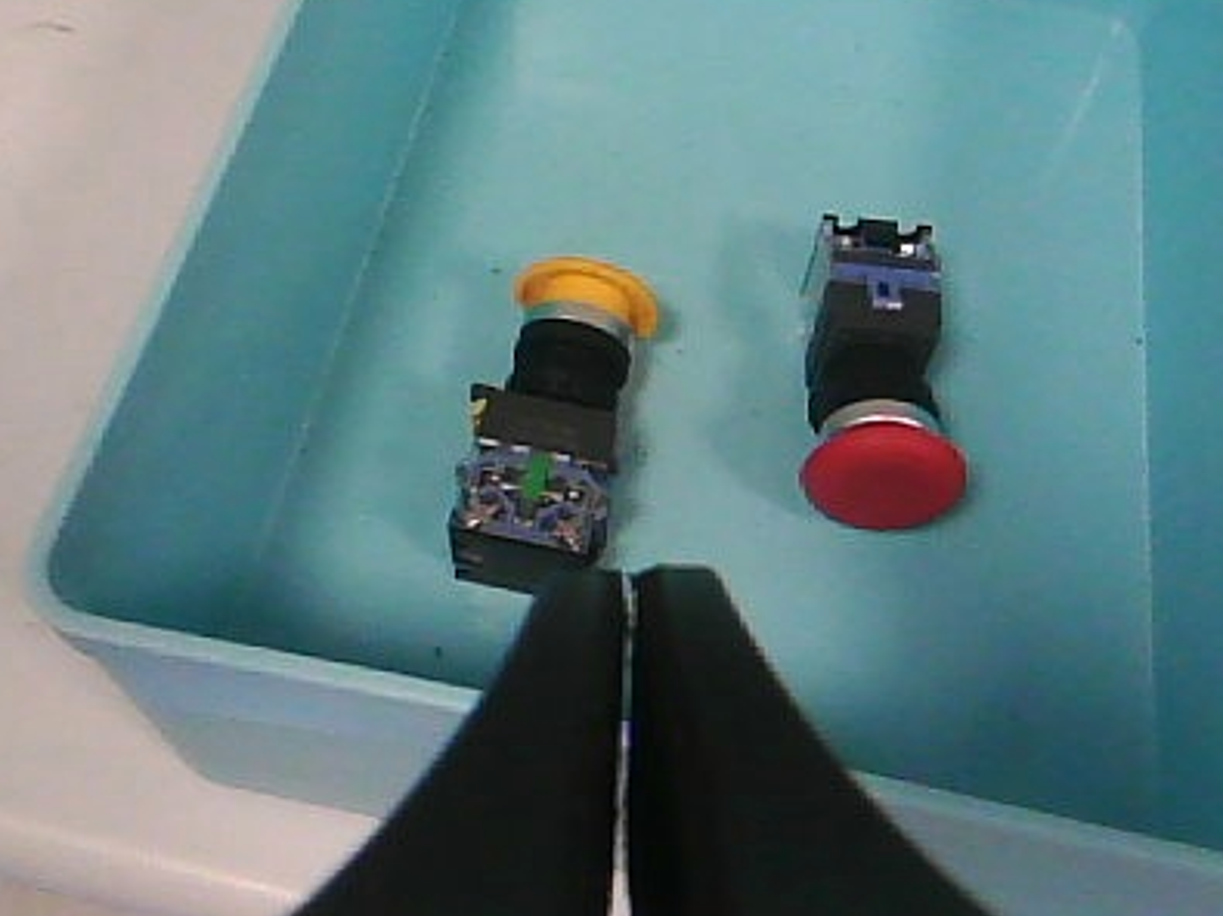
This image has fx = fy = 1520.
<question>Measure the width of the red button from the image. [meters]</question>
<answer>0.037 meters</answer>
